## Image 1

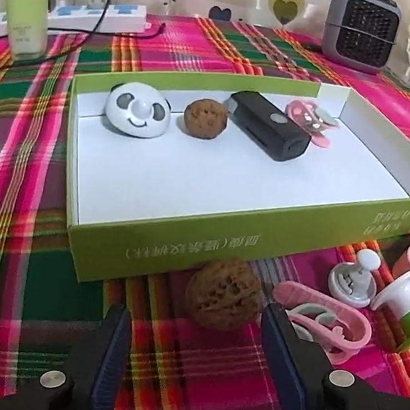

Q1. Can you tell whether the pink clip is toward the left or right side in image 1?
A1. right

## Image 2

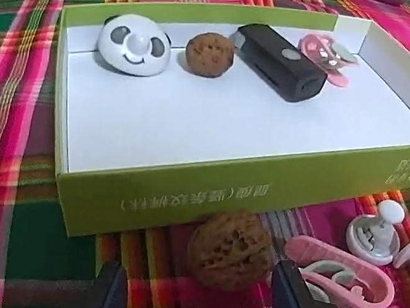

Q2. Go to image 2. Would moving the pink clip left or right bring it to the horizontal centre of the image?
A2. left

